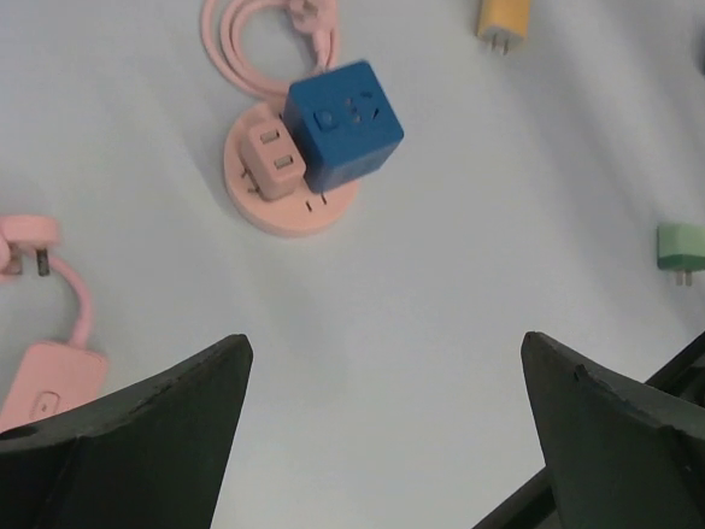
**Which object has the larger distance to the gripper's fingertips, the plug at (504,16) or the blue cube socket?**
plug

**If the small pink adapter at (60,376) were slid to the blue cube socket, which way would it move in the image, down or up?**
up

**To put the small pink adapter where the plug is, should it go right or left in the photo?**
right

